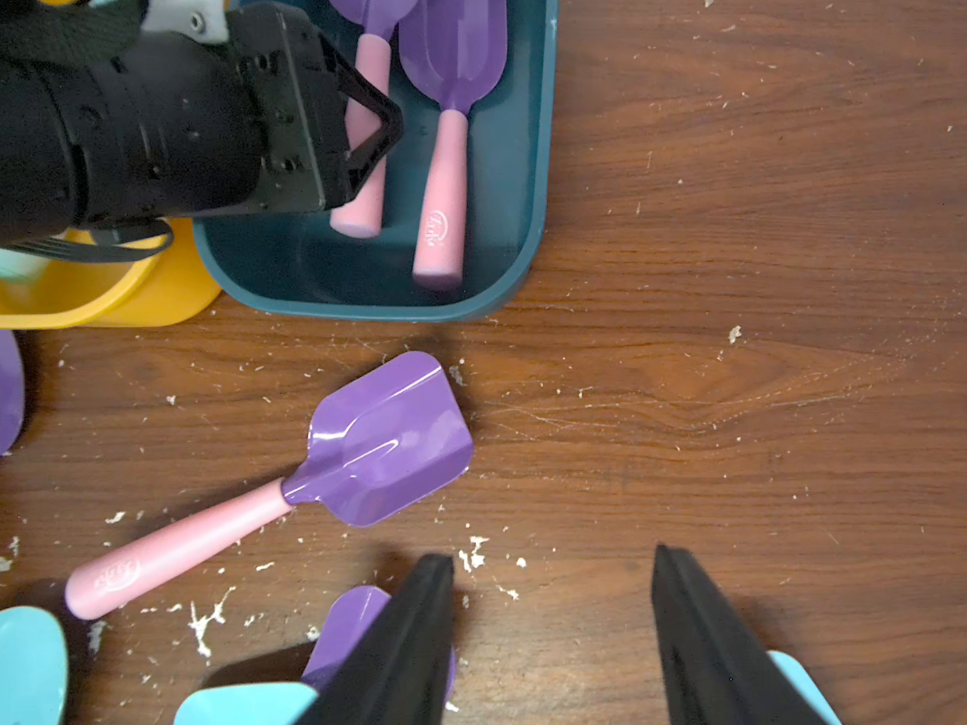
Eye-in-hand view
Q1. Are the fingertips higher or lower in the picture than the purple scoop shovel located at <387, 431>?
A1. lower

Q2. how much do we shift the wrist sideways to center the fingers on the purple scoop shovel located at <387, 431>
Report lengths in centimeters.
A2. 7.9 to the left

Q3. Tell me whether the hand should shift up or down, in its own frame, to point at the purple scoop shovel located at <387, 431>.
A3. down

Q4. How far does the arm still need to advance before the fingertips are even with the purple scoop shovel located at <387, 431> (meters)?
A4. 0.131

